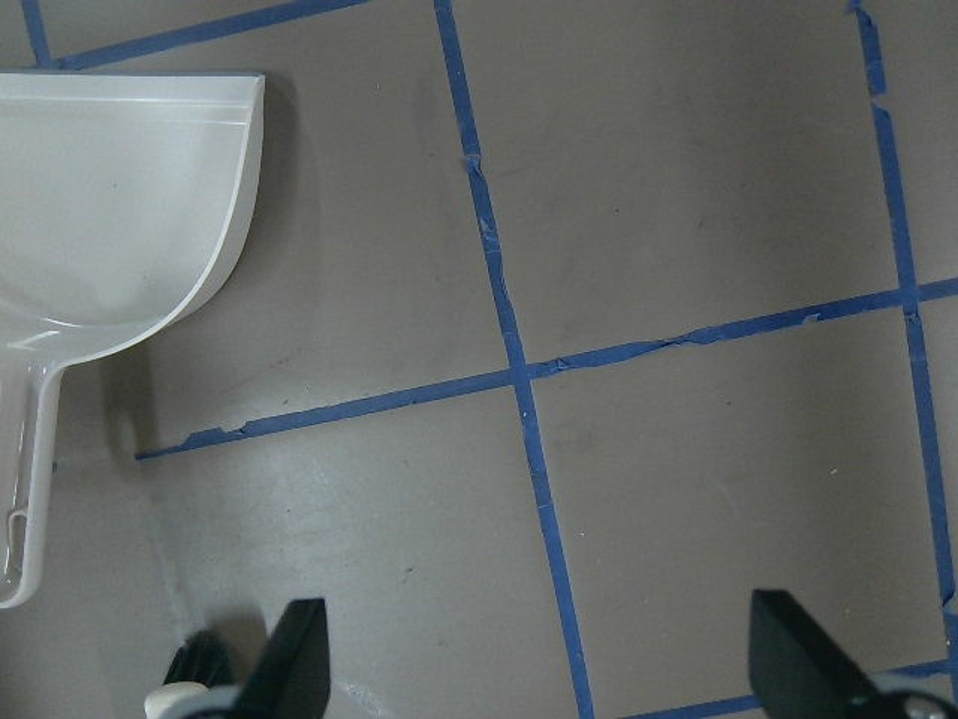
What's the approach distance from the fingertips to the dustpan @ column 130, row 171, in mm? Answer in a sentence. For the fingertips to be even with the dustpan @ column 130, row 171, the arm must advance 279 mm.
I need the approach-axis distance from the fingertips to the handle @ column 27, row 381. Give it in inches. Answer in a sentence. The gripper's remaining advance to be level with the handle @ column 27, row 381 is 8.8 in.
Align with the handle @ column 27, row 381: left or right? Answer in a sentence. With respect to the fingers, the handle @ column 27, row 381 is located on the left.
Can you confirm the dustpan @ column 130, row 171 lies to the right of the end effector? No
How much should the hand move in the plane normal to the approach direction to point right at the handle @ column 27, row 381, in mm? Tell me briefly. Go 263 mm to the left and 21 mm up.
